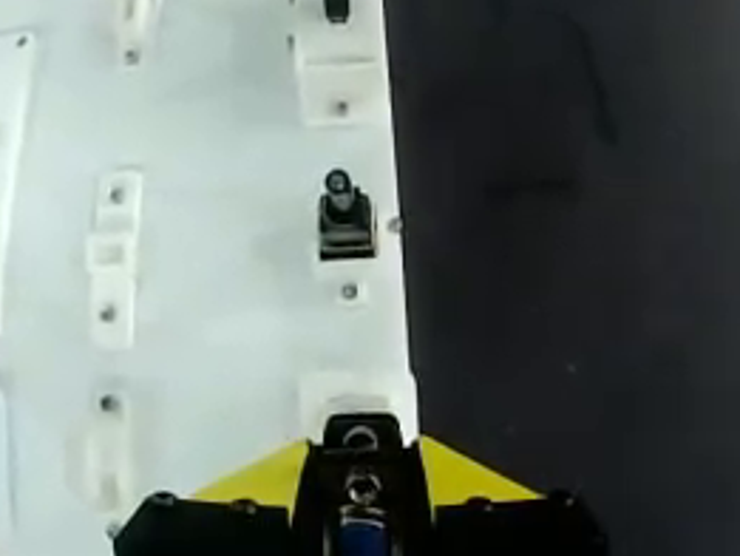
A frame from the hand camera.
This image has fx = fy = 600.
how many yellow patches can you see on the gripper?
there are two, one on each side.
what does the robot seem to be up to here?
it looks like the gripper is lining up to work with the small parts mounted on the white board.
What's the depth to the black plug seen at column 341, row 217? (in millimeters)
Approximately 166 millimeters.
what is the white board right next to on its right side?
a dark, nearly black surface
